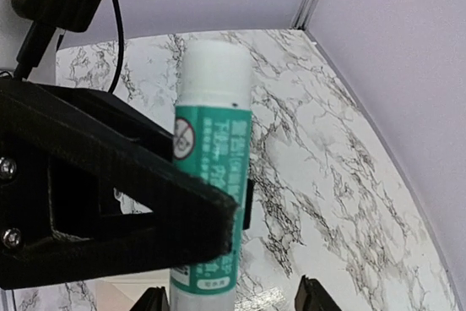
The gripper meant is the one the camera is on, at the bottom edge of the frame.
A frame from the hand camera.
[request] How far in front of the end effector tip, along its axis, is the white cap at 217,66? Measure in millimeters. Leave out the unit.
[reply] 5
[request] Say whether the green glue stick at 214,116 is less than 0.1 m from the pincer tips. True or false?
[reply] True
